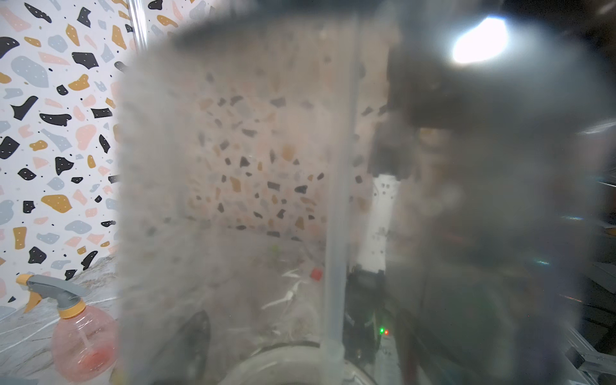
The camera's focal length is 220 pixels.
Distance of point (82, 42) from the lens in centimeters? Digits only. 56.6
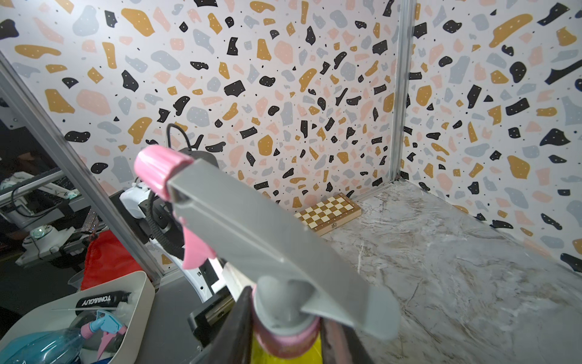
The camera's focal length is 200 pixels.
Distance of point (378, 272) from the lens in centimeters? Digits only. 56.7
